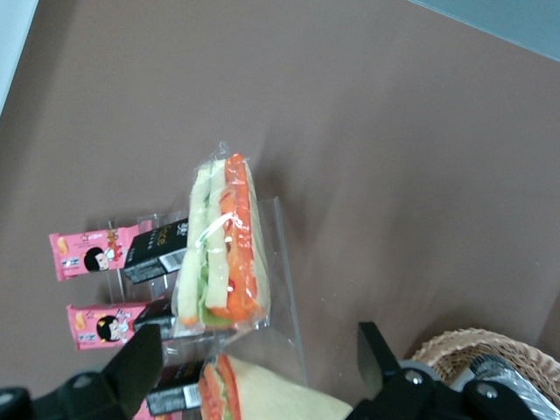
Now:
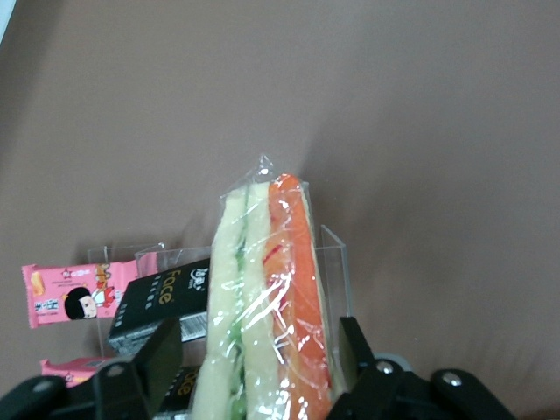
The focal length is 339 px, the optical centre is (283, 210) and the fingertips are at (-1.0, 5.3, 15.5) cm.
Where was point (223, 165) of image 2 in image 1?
[199, 153]
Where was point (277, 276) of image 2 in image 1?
[227, 208]
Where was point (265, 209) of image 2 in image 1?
[222, 174]
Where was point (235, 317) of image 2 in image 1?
[202, 231]
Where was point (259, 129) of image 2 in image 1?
[225, 125]
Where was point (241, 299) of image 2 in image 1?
[207, 222]
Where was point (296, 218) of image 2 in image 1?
[240, 178]
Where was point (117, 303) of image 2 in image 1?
[124, 255]
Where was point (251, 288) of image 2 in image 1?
[212, 216]
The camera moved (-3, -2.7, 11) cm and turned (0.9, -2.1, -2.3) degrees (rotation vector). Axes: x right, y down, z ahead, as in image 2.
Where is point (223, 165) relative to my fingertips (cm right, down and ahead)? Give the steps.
Same point in image 1: (199, 153)
Lens distortion: small
Corrected for the turn = (199, 153) rotated by (-0.9, 2.1, 2.3) degrees = (214, 156)
Parallax in x = 214 - 223 = -9 px, too small to triangulate
Estimated depth ≈ 35.1 cm
Right of the camera = (x - centre x) × depth / focal length = (223 - 283) × 35.1 / 339 = -6.2 cm
Down from the camera = (y - centre y) × depth / focal length = (165 - 210) × 35.1 / 339 = -4.7 cm
From the fingertips = (right, down, depth) - fingertips = (-6.2, -4.7, 35.1) - (-1.0, 5.3, 15.5) = (-5.2, -10.0, 19.6) cm
Between the fingers? no
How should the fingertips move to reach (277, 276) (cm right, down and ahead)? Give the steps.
Same point in image 1: (227, 208)
Lens distortion: small
Corrected for the turn = (227, 208) rotated by (-0.9, 2.1, 2.3) degrees = (240, 211)
Parallax in y = 211 - 276 = -65 px
Pixels from centre = 211 - 210 = 1 px
Depth = (focal length × move down - pixels from centre × move ahead) / parallax = (339 × (-2.7) - 1 × 11) / (-65) = (-915.3 - 11) / (-65) = -926.3 / (-65) = 14.3 cm
Right of the camera = (x - centre x) × depth / focal length = (277 - 283) × 14.3 / 339 = -0.3 cm
Down from the camera = (y - centre y) × depth / focal length = (276 - 210) × 14.3 / 339 = 2.8 cm
From the fingertips = (right, down, depth) - fingertips = (-0.3, 2.8, 14.3) - (-1.0, 5.3, 15.5) = (0.7, -2.5, -1.2) cm
Between the fingers? no
